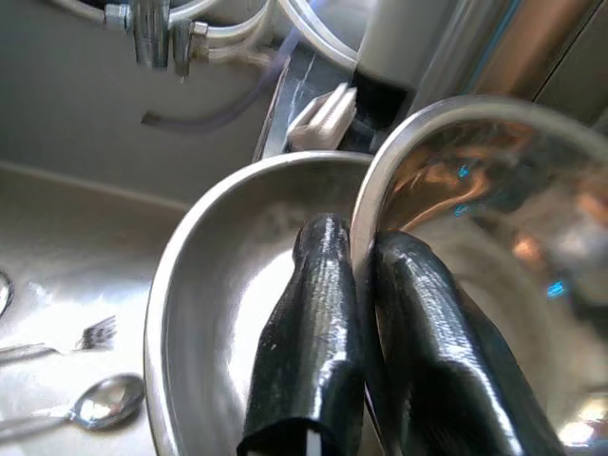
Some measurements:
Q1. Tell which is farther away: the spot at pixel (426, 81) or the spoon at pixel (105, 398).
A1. Probably the spoon at pixel (105, 398).

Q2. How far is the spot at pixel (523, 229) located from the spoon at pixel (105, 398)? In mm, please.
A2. Around 377 mm, point to point.

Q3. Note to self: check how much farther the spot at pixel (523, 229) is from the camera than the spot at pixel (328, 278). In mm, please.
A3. I'd say 81 mm.

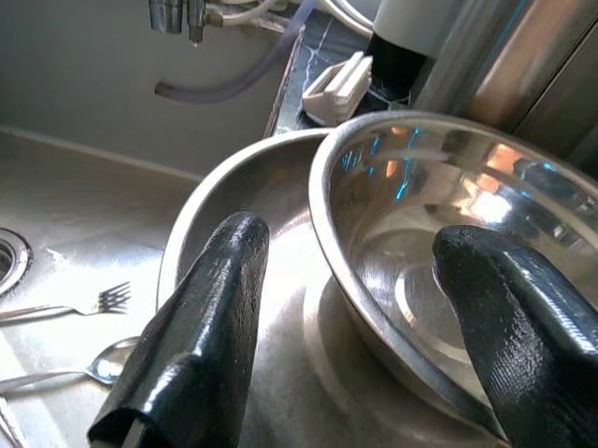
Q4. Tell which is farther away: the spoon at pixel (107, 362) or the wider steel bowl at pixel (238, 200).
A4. Probably the spoon.

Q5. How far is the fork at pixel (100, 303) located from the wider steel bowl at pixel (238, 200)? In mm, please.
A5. Around 314 mm, point to point.

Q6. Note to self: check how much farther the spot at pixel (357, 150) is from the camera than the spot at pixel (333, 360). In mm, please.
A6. I'd say 21 mm.

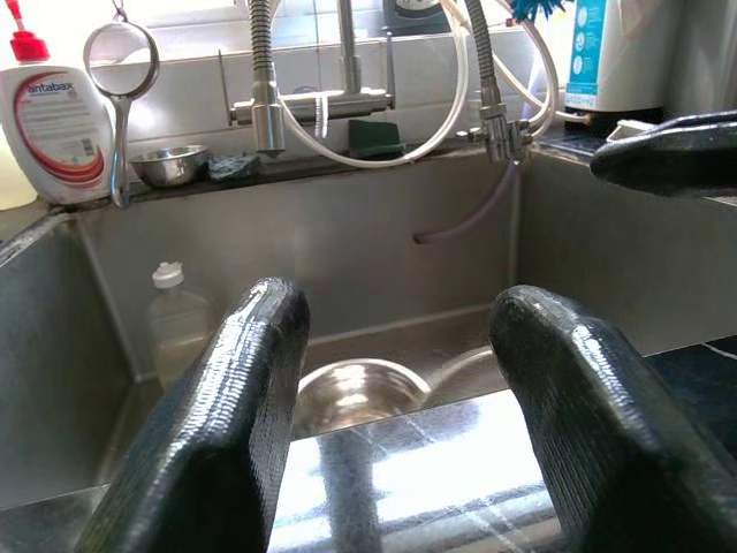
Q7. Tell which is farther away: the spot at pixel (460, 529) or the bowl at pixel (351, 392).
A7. Probably the bowl at pixel (351, 392).

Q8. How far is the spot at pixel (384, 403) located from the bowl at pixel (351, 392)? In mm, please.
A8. Around 37 mm, point to point.

